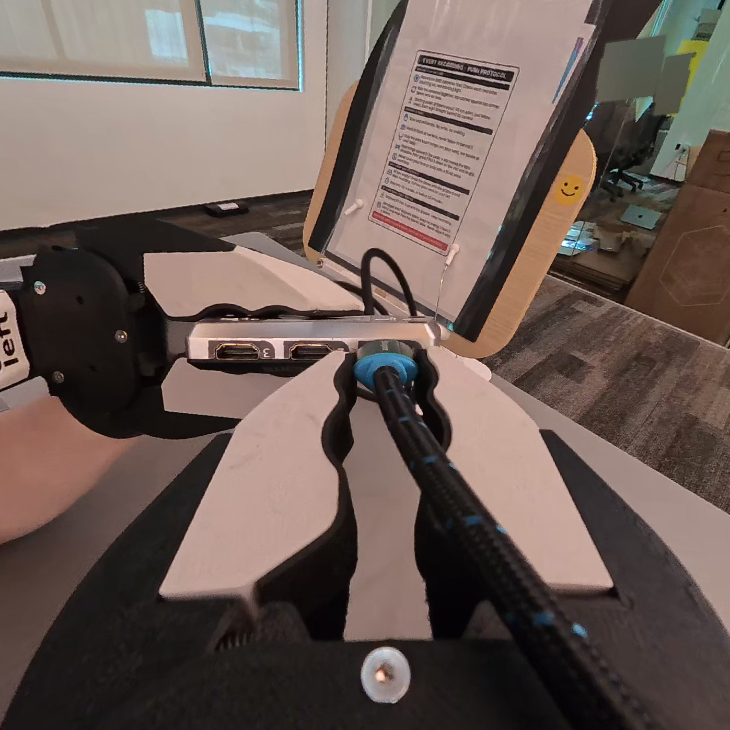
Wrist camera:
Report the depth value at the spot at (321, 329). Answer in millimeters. Depth: 152 mm.
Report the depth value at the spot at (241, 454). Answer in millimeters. Depth: 90 mm.
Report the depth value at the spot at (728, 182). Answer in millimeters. Depth: 1964 mm.
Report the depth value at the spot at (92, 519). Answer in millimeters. Depth: 404 mm.
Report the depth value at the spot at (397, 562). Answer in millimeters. Depth: 385 mm.
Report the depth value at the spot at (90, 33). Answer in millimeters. Depth: 2418 mm.
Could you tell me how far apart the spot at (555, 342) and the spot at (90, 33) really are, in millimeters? Just about 2941 mm.
